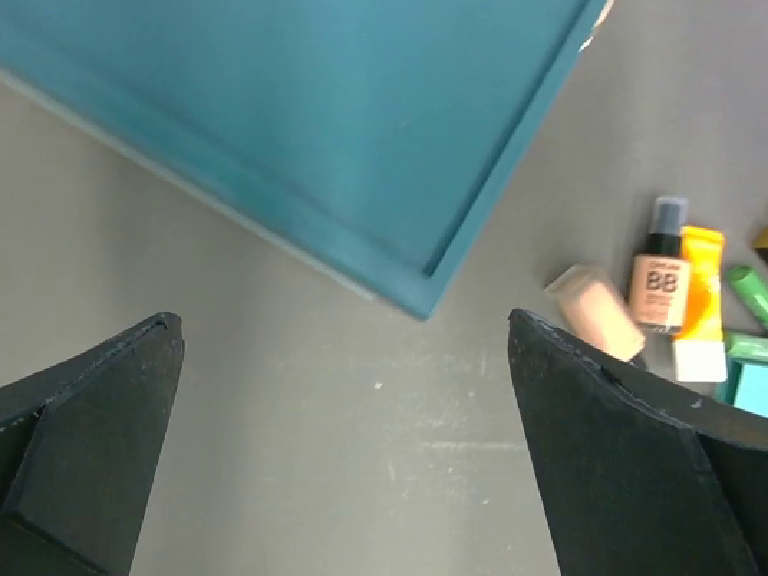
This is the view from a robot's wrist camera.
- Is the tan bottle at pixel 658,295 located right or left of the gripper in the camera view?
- Right.
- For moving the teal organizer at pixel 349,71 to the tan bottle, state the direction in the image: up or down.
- Down.
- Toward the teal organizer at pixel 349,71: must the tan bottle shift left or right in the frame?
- Left.
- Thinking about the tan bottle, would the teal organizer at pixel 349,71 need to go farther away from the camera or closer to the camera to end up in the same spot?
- Farther.
